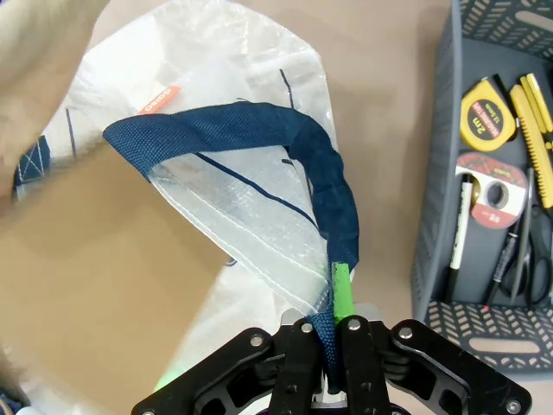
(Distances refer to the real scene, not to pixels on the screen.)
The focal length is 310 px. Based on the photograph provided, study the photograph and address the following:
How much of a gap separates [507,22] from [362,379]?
28.7cm

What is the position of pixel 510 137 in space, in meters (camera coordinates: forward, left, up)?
(0.252, -0.239, 0.078)

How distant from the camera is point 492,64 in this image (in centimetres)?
24.4

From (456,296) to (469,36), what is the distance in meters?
0.283

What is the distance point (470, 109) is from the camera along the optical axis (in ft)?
0.811

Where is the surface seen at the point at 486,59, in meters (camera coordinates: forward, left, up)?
(0.245, -0.216, 0.160)

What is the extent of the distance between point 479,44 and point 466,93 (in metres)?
0.065

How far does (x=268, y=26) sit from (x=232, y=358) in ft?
0.971

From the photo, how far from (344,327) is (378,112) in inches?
9.88

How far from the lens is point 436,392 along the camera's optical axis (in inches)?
3.12

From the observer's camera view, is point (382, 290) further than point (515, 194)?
Yes

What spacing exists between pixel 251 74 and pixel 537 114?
0.297m

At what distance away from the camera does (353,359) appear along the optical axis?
0.267 feet

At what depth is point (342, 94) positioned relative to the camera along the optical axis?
298 millimetres

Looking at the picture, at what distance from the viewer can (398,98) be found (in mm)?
283

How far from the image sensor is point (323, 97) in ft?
0.925

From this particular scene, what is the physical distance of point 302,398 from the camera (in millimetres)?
72

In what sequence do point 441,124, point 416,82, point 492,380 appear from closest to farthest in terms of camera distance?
point 492,380, point 441,124, point 416,82

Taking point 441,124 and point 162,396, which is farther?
point 441,124

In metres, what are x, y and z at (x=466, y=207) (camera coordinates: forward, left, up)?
(0.271, -0.187, 0.006)

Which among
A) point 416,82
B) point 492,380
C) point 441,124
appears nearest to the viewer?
point 492,380

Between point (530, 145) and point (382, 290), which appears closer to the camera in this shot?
point (530, 145)

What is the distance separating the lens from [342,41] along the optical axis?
0.931ft
